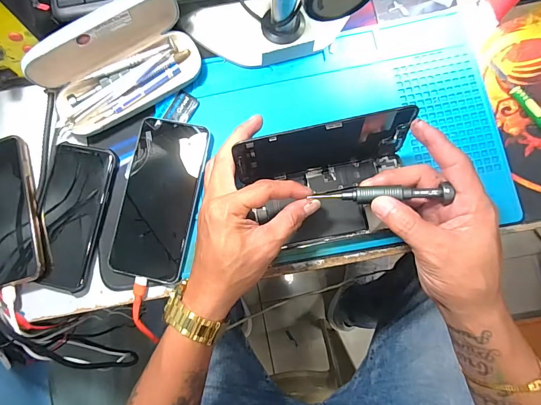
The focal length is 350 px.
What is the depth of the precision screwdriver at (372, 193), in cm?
29.3
